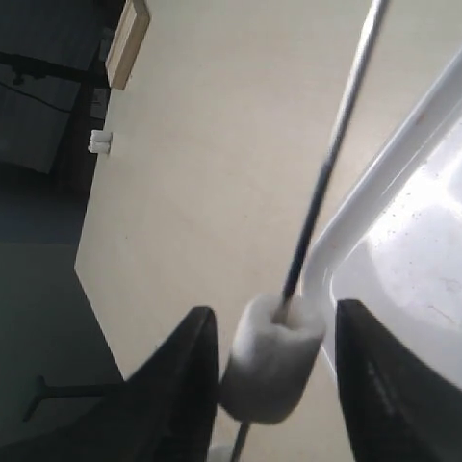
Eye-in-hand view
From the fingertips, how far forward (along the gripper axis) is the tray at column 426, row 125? 12.2 centimetres.
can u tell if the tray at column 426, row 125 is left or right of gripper Right.
